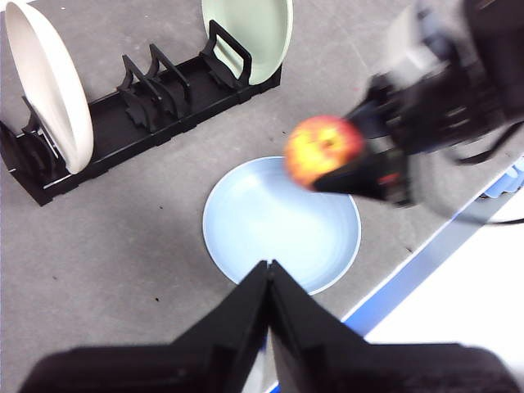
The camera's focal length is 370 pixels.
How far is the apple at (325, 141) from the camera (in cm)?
34.2
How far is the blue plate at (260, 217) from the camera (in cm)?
47.4
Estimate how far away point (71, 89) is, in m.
0.373
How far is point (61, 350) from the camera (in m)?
0.402
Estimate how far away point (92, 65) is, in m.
0.619
